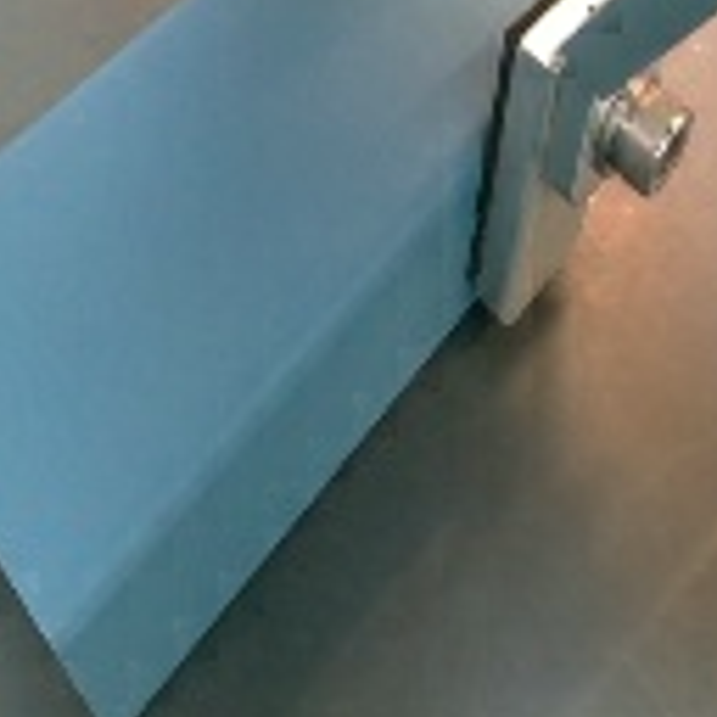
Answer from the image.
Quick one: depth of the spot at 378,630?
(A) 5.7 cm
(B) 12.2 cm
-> (B) 12.2 cm
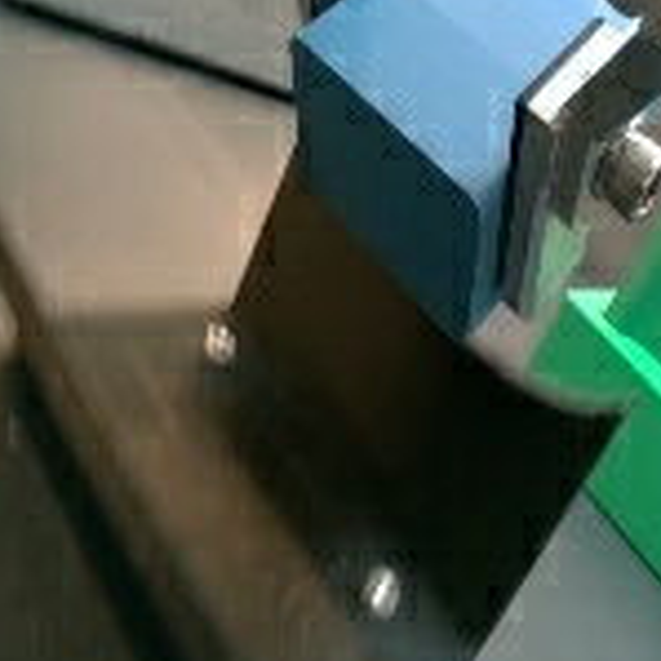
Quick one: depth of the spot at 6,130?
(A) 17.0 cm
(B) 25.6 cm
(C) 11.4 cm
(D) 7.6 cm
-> (B) 25.6 cm
